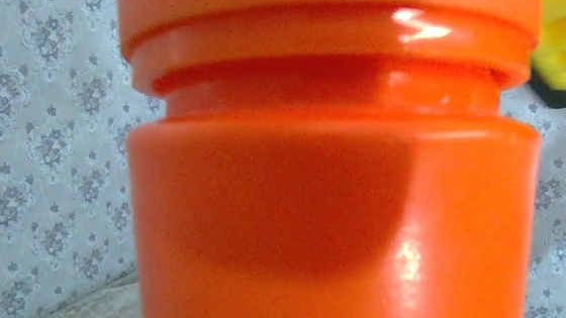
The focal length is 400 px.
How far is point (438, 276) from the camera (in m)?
0.046
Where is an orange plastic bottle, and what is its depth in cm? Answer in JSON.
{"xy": [334, 178], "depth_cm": 4.2}
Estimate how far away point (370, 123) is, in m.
0.042
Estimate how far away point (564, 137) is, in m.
0.478
